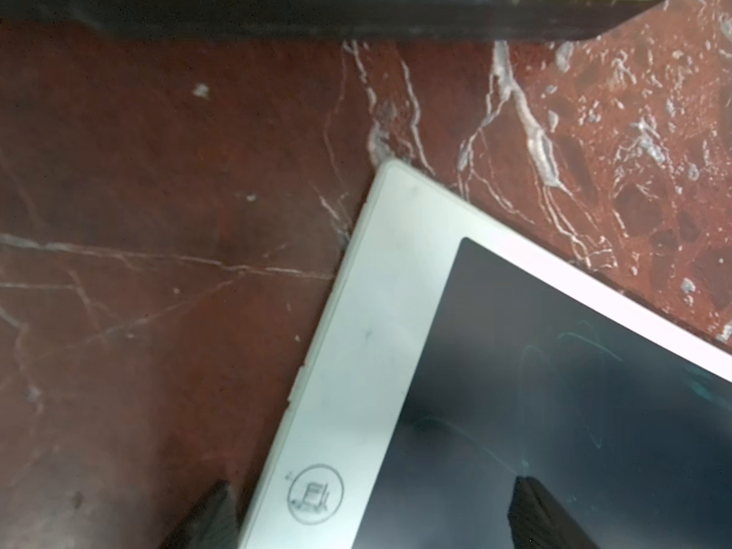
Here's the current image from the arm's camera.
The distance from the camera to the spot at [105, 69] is 8.9 centimetres.
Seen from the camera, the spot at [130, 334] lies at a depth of 9.4 centimetres.
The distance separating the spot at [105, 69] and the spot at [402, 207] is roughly 7.2 centimetres.
